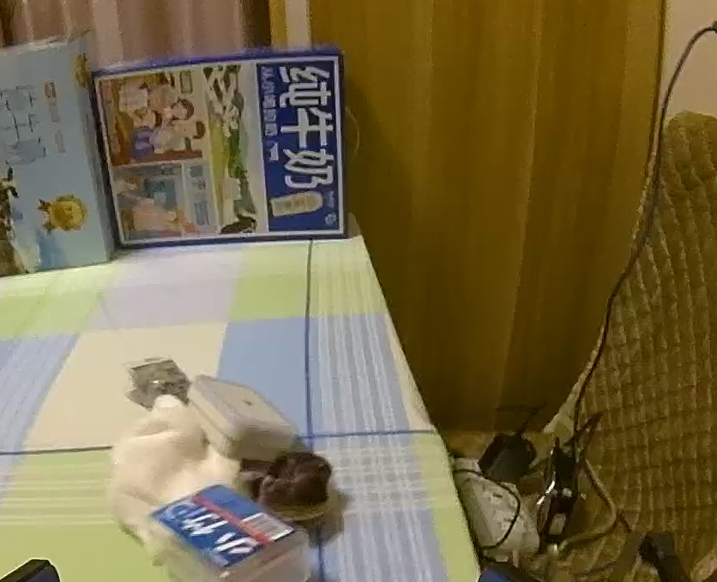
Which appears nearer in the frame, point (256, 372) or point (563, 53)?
point (256, 372)

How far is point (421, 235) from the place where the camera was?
90.2 cm

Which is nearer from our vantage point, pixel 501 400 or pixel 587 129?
pixel 587 129

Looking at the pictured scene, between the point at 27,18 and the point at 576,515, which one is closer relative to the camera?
the point at 576,515

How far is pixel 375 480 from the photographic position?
0.42 meters

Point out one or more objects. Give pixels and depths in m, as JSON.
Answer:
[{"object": "flat white rounded case", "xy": [241, 415], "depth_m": 0.401}, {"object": "crumpled soft white cloth", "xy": [159, 459], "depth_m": 0.371}]

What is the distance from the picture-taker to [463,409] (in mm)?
1052

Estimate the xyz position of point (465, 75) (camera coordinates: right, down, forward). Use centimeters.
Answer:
(14.5, -28.9, 81.3)

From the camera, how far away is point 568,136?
87.7cm

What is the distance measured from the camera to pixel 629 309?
0.86 meters

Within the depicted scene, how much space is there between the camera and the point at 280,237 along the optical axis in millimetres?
770

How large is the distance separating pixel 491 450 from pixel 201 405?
513mm

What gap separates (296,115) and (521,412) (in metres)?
0.65

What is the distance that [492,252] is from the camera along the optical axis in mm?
937

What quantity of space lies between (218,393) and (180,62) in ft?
1.39

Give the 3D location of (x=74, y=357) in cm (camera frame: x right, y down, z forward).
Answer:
(-26.0, 5.6, 54.7)

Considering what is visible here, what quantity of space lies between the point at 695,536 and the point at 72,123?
858 millimetres

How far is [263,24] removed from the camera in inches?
59.70
